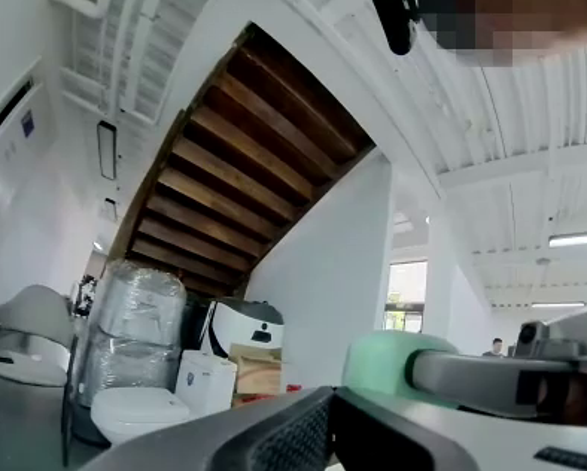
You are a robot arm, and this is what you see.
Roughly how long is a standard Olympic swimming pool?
50 metres.
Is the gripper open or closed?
It's hard to tell from this view.
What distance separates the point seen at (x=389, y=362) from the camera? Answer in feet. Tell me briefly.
0.3 feet or so.
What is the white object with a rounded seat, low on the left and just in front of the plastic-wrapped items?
It looks like a white toilet.
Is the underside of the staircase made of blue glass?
No, it's brown and looks like wood.
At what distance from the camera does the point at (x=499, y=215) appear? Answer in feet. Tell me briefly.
About 6.4 feet.
